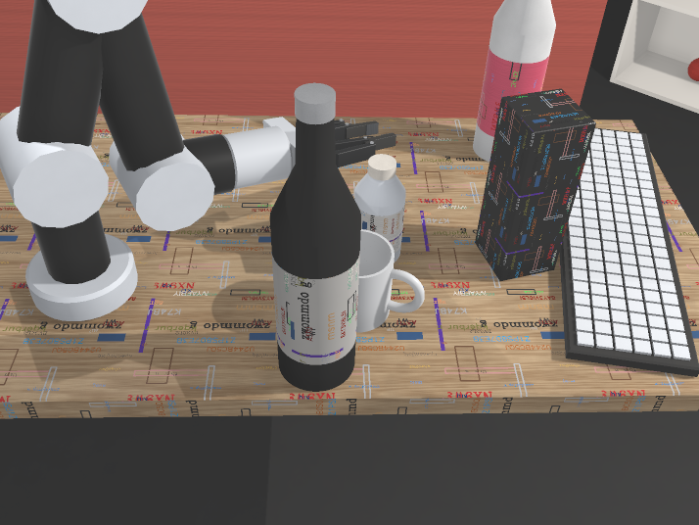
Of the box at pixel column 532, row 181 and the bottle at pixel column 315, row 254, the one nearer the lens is the bottle.
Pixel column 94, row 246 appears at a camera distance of 75.4 cm.
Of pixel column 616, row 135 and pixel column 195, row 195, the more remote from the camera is pixel column 616, row 135.
